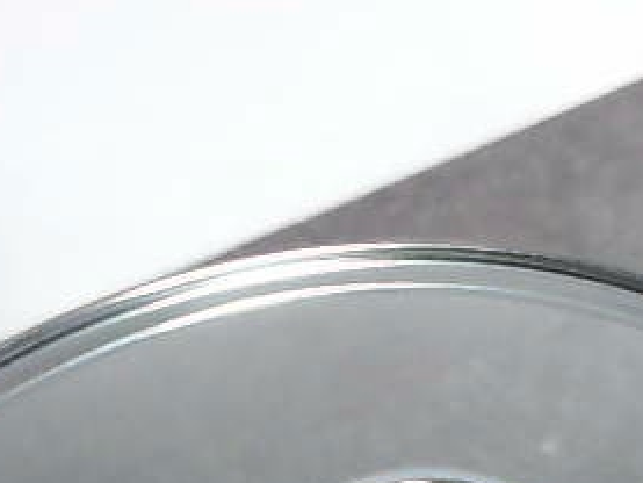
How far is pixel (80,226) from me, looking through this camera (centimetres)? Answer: 70.6
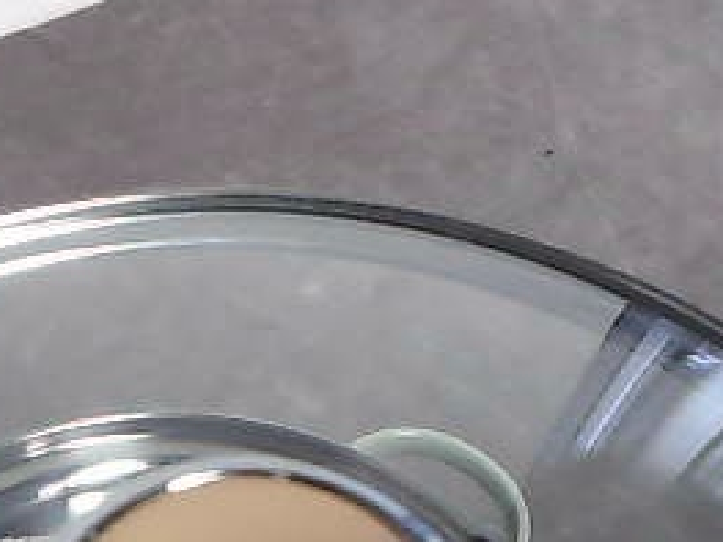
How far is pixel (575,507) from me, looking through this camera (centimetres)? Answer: 17.8
